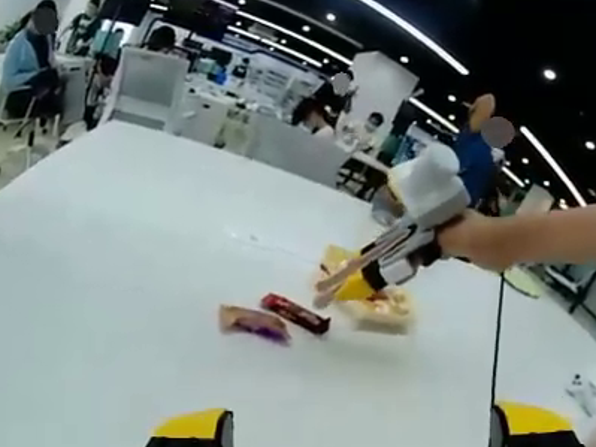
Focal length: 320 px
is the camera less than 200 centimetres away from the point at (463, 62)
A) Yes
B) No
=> B)
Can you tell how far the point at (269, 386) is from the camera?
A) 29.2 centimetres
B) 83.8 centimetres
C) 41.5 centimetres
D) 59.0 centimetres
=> A)
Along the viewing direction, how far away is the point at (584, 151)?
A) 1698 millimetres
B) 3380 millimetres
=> B)
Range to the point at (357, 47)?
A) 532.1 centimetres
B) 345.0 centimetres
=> A)
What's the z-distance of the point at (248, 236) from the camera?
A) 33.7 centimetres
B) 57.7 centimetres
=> B)
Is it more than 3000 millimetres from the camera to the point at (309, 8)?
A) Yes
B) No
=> A)
